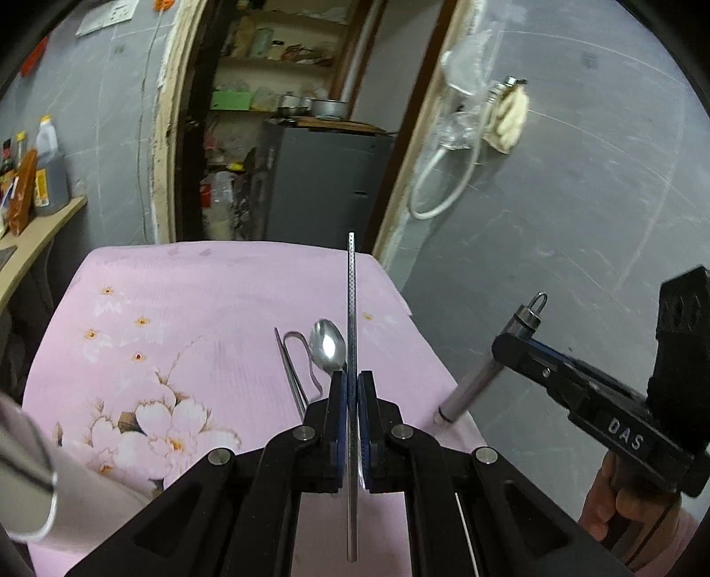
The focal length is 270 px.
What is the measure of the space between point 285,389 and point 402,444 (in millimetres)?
180

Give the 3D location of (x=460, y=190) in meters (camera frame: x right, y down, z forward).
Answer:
(0.309, -0.338, 0.680)

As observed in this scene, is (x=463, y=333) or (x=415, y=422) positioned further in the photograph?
(x=463, y=333)

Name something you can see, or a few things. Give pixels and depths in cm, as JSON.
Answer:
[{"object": "shiny steel spoon", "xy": [327, 346], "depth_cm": 26.4}, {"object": "pink cloth", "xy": [186, 311], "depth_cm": 25.7}]

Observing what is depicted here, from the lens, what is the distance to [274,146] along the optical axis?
90.5 centimetres

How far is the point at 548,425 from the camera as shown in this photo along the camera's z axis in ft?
1.613

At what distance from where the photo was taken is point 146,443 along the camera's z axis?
15.2 centimetres

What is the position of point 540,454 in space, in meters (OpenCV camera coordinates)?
(0.478, 0.367, 0.497)

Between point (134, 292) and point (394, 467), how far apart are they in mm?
324

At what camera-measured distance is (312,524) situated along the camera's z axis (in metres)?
0.150

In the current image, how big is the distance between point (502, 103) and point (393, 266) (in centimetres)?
65.8

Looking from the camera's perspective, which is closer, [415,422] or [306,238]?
[415,422]

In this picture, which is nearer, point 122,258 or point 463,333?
point 122,258

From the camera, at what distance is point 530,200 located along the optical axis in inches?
20.39

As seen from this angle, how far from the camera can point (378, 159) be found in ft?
3.397

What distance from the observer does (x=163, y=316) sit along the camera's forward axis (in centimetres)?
24.1

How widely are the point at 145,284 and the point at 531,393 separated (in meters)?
0.785

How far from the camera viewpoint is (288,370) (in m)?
0.250
